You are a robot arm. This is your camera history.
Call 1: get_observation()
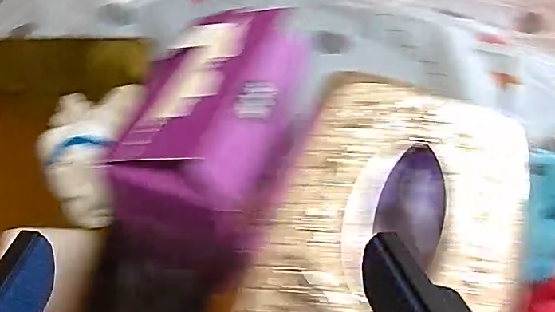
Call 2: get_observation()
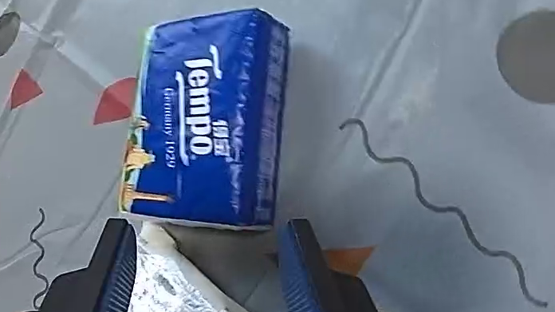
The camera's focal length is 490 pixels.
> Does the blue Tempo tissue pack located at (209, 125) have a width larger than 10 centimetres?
no
